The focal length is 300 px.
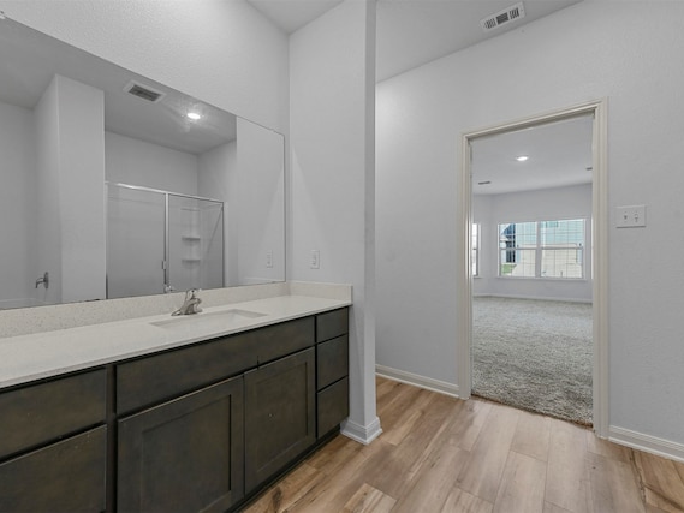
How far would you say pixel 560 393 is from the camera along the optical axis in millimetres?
2416

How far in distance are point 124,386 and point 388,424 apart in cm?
163

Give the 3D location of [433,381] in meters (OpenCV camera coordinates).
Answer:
(0.76, 1.04, 2.51)

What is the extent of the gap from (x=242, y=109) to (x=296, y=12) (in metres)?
0.78

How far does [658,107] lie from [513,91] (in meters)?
0.81

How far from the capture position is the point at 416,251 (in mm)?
2623

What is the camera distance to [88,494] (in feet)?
2.90

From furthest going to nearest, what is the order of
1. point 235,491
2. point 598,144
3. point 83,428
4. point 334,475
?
point 598,144, point 334,475, point 235,491, point 83,428

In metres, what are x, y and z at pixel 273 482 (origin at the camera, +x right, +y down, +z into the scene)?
(-0.34, 1.11, 1.50)

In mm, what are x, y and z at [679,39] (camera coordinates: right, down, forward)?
(1840, -1184, 1639)

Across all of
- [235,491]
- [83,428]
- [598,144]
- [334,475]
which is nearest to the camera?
[83,428]

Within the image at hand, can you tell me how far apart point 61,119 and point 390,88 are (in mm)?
2439

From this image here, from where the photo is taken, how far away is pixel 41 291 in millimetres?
1241

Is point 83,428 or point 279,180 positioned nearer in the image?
point 83,428

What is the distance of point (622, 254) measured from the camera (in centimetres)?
181

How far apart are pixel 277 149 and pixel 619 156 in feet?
7.14

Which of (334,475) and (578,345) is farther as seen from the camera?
(578,345)

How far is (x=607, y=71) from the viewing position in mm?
1846

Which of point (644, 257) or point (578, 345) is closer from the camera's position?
point (644, 257)

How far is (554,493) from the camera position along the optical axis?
1.44 m

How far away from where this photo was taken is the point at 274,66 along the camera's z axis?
2166mm

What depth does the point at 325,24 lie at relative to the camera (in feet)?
6.67

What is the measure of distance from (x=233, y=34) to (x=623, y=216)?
263cm
